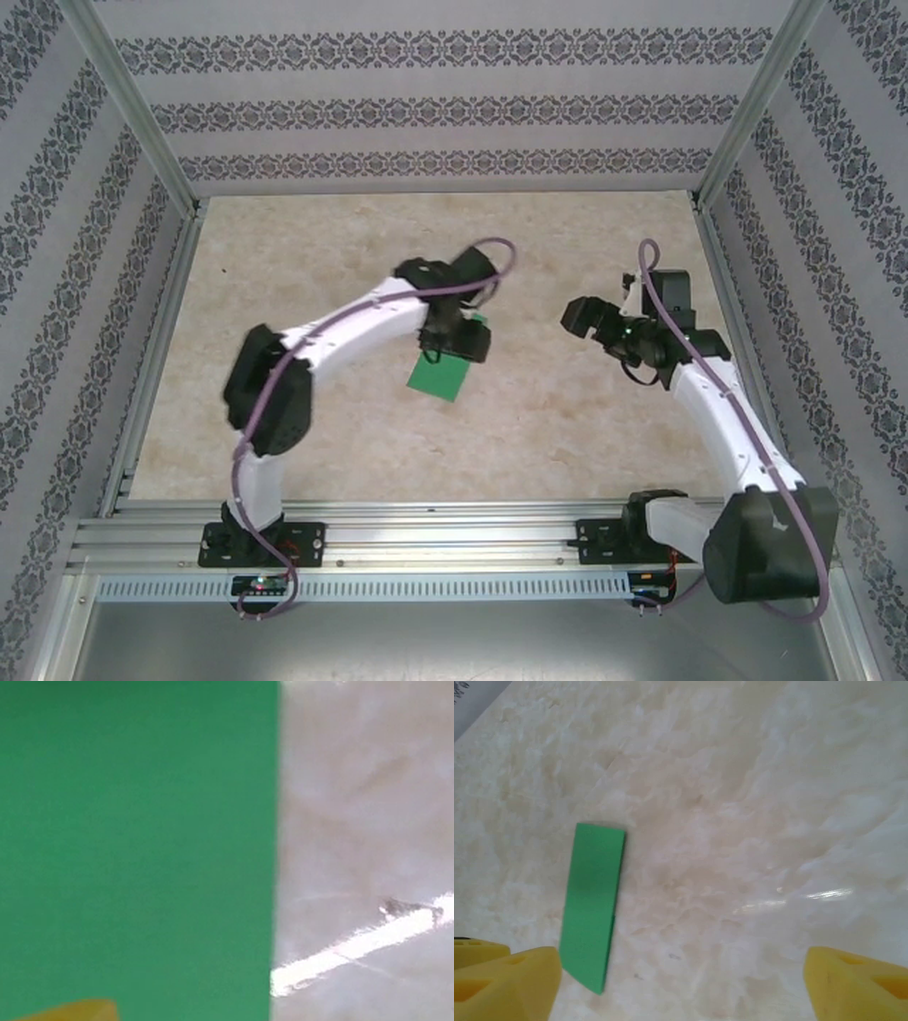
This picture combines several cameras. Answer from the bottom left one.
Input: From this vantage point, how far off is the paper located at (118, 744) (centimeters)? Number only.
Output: 17.6
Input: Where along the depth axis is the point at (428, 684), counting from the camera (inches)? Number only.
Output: 6.9
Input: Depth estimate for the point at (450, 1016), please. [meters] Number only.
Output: 0.209
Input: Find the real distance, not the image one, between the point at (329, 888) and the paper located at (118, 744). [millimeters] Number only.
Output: 82
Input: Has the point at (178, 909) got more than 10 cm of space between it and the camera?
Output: yes
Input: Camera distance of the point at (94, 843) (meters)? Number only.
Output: 0.185
